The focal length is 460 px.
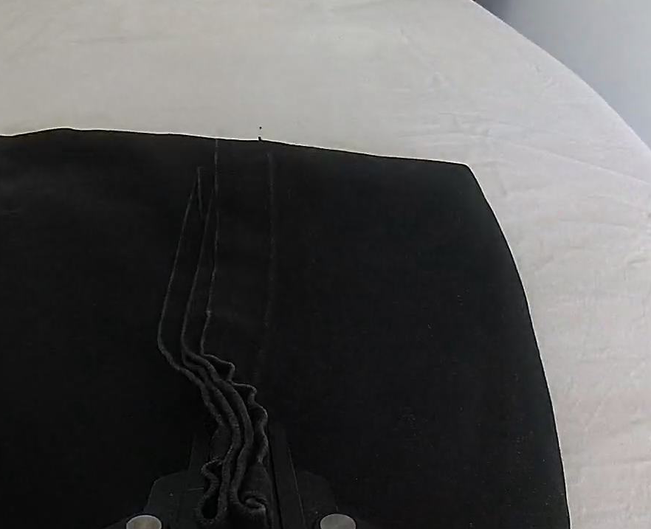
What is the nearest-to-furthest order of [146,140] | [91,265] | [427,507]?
1. [427,507]
2. [91,265]
3. [146,140]

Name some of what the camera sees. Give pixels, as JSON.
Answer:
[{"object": "bunched hem layers", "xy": [233, 429]}, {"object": "white bed", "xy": [325, 37]}]

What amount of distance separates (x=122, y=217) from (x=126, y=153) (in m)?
0.059

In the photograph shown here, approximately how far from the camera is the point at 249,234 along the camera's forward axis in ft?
0.654

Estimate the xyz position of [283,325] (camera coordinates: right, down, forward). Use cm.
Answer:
(-1.5, 2.3, 17.0)

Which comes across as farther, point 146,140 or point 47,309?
point 146,140

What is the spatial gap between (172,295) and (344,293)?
0.069 m

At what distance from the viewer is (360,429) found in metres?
0.147

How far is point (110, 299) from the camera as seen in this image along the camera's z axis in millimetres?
172

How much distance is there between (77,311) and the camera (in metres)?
0.166

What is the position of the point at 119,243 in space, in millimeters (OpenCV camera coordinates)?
(-92, -12, 194)

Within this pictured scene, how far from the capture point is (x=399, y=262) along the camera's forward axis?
202 mm

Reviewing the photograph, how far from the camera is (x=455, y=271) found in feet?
0.666

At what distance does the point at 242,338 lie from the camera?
163mm

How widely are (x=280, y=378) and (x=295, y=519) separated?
0.254 ft

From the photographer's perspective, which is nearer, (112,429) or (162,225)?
(112,429)

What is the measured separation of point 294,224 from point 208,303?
5.7 cm

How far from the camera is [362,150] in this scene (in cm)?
29.5
